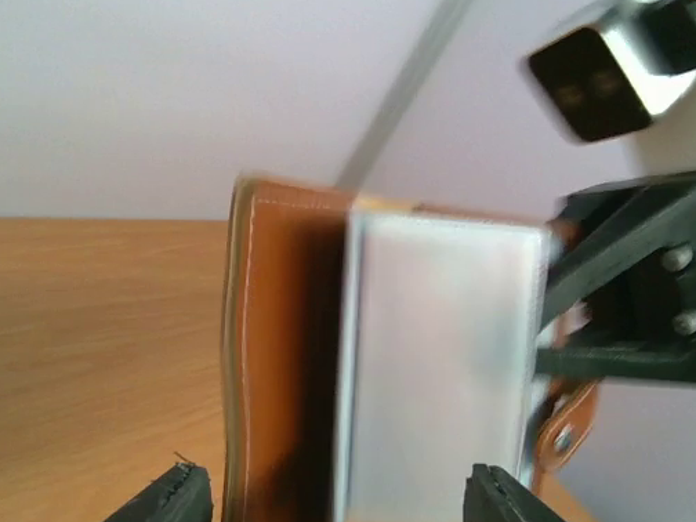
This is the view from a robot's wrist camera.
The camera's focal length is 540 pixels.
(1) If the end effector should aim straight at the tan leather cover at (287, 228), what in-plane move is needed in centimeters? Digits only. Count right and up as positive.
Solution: [-1.0, 4.0]
